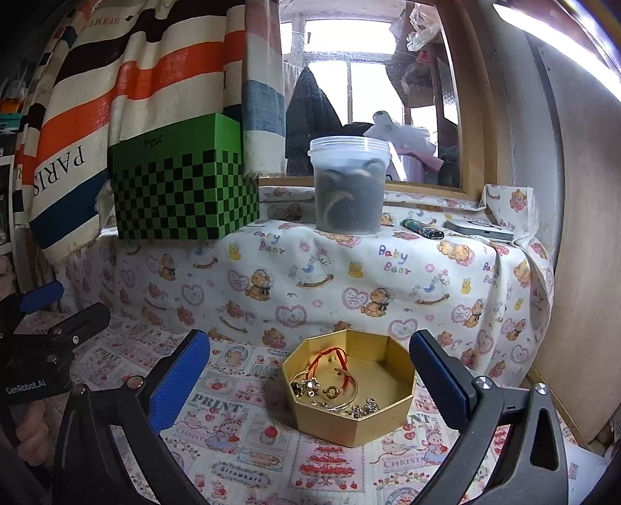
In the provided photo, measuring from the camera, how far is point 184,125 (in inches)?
7.52

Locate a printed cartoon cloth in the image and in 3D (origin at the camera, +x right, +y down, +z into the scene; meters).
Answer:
(248,439), at (-0.050, 0.144, 0.150)

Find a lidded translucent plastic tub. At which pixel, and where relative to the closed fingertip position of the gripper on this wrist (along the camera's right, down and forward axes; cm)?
(349, 187), offset (3.9, -11.4, 10.6)

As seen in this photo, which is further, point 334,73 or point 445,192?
point 334,73

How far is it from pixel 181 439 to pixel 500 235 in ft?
1.361

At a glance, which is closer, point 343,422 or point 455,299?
point 343,422

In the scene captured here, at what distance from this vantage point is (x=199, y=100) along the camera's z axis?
28.1 cm

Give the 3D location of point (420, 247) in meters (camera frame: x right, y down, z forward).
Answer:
(0.112, -0.015, 0.225)

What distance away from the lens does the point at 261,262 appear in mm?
253

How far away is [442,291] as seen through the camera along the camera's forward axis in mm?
228

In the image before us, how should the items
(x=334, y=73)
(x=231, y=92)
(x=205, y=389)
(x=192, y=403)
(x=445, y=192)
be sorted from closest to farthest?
(x=192, y=403) → (x=205, y=389) → (x=231, y=92) → (x=445, y=192) → (x=334, y=73)

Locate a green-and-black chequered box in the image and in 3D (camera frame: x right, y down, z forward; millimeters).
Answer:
(183, 190), at (-133, -74, 216)

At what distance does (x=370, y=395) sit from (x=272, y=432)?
0.099 metres

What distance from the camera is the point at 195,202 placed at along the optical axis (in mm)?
219

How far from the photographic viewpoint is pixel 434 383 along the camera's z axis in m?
0.076

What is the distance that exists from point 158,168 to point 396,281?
28.6cm

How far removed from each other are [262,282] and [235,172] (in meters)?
0.129

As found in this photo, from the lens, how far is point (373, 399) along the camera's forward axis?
193mm

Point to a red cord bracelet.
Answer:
(329, 356)

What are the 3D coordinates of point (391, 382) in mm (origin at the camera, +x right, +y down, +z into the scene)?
(83, 124, 213)

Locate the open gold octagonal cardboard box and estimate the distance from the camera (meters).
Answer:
(351, 392), 0.205 meters

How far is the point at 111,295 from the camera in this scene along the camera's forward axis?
0.307 metres
